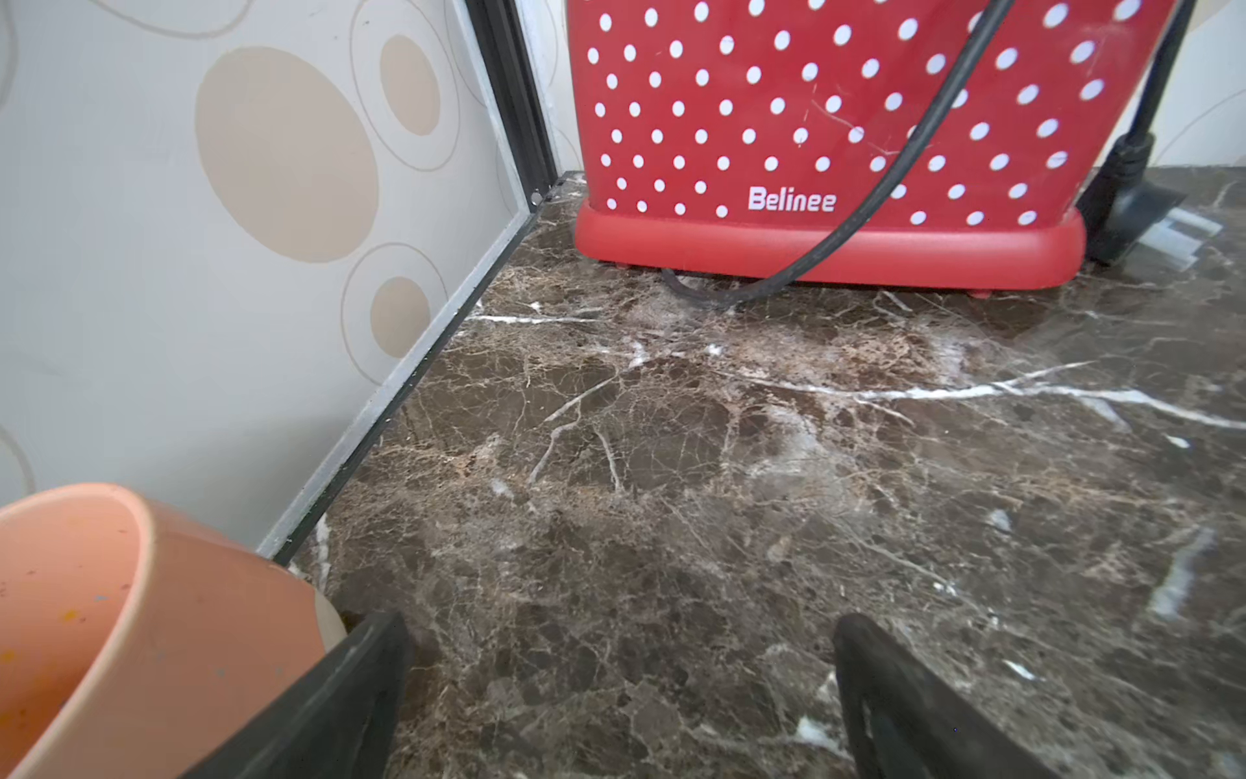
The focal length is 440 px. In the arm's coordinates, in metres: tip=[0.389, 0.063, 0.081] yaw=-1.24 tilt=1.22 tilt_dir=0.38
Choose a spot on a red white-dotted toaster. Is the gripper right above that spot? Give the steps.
Red white-dotted toaster: at (808, 135)
Spot straight below the gripper: (650, 701)
Gap right in the image ≈ 0.096 m
Gap up in the image ≈ 0.196 m
Image right, in the arm's axes = (cos(yaw), sin(yaw)) = (cos(-1.24), sin(-1.24)) = (0.325, -0.946)
Image up, in the arm's axes = (-sin(yaw), cos(yaw)) = (0.946, 0.325)
Move = gap right * image right + gap up * image up = 0.096 * (0.325, -0.946) + 0.196 * (0.946, 0.325) = (0.217, -0.027) m
Target = tip + move = (0.389, 0.063) + (0.217, -0.027) = (0.606, 0.036) m
Distance to move = sqrt(0.217^2 + (-0.027)^2) = 0.219 m
Lined up (within 0.02 m)? 0.219 >= 0.02, so no
